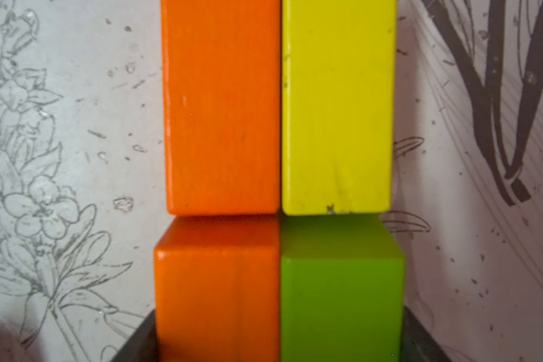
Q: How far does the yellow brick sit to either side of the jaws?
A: right: 1.5 centimeters
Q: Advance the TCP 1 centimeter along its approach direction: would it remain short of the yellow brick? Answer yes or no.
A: yes
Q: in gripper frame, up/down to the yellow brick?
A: up: 5.8 centimeters
